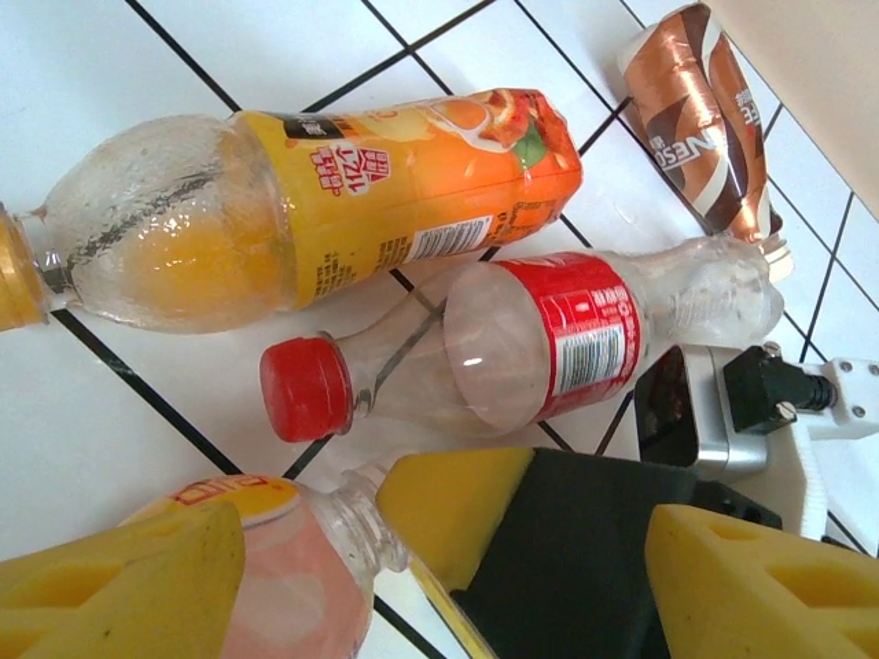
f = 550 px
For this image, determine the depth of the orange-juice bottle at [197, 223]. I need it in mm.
137
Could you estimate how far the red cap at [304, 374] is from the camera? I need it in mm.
152
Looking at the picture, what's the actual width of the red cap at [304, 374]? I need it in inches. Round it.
1
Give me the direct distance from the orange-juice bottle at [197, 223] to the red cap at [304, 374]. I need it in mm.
48
